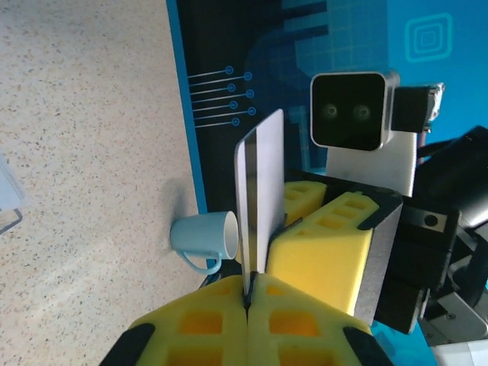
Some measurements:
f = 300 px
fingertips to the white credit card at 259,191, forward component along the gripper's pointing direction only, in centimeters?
0.7 centimeters
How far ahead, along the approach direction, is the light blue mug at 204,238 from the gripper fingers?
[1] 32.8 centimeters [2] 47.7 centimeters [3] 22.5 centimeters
1
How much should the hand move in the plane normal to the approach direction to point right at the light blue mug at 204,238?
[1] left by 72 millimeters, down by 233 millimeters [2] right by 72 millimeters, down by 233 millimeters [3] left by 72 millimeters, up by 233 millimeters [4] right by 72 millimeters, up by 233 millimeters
1
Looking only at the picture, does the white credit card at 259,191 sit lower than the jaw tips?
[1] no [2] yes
1
